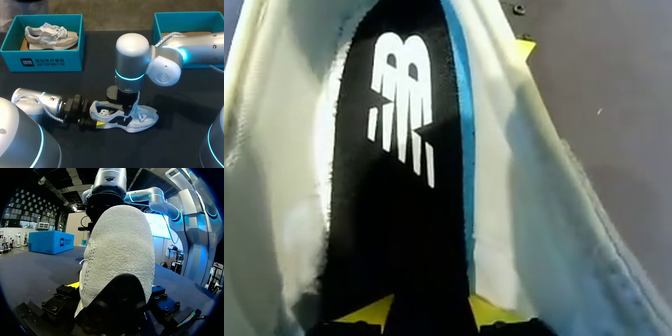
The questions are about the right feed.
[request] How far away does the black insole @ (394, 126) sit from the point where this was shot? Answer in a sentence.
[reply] Its depth is about 0.103 m.
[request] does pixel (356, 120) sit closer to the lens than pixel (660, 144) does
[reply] yes
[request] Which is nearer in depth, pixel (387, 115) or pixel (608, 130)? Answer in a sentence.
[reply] The closer one is pixel (387, 115).
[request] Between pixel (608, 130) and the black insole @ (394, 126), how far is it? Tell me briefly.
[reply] Roughly 0.120 m in a straight line.
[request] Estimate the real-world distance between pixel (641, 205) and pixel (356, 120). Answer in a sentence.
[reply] It comes to 0.164 m.
